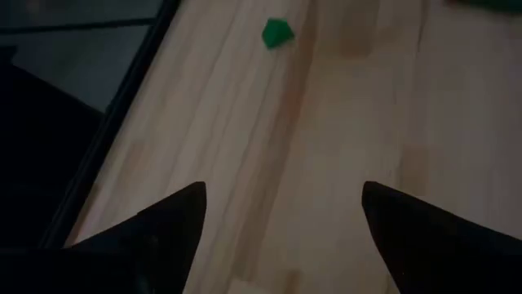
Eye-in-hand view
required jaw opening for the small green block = 38 millimetres
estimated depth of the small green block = 351 millimetres
